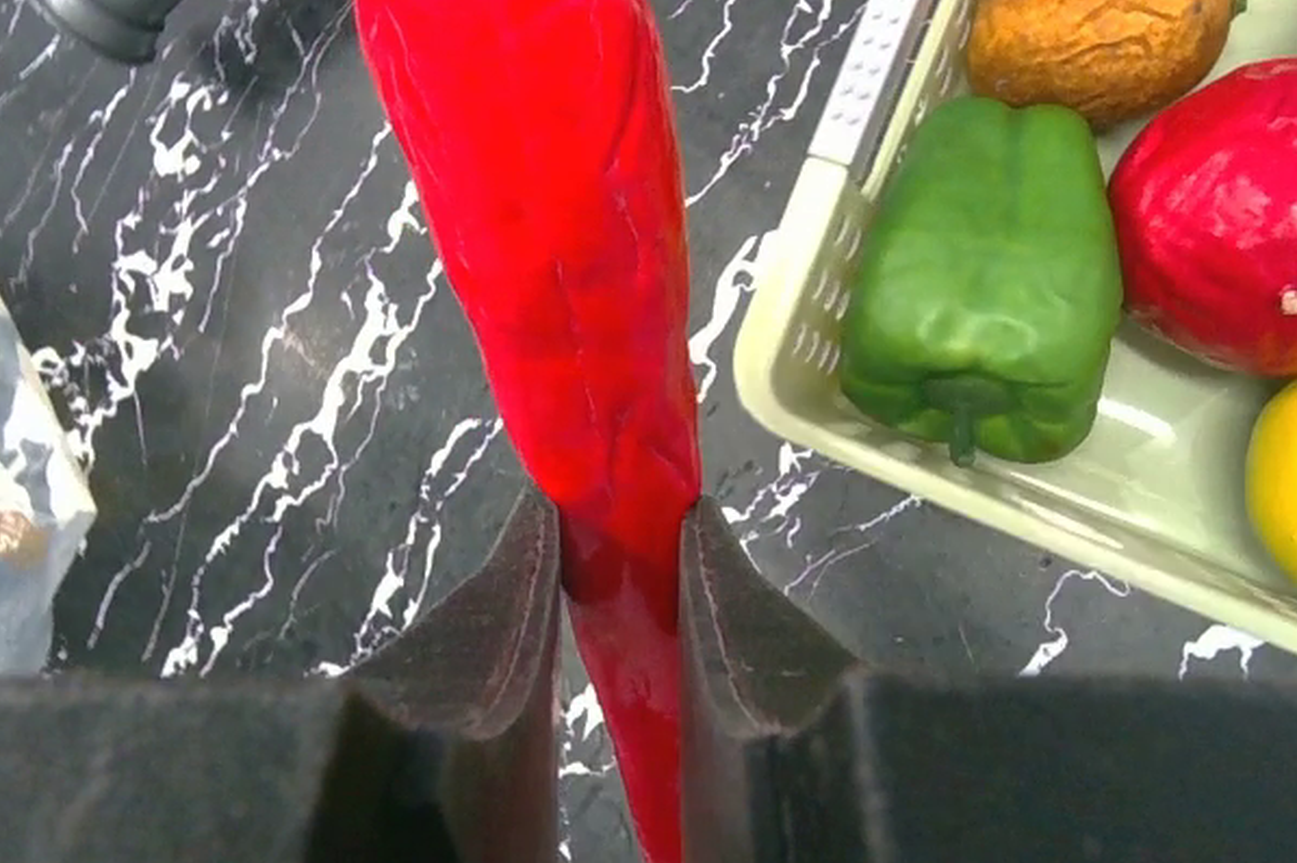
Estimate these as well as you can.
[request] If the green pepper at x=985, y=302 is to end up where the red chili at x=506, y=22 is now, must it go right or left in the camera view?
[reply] left
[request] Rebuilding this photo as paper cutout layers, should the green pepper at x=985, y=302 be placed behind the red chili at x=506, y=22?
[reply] yes
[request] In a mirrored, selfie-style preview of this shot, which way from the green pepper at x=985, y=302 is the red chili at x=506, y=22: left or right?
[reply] right
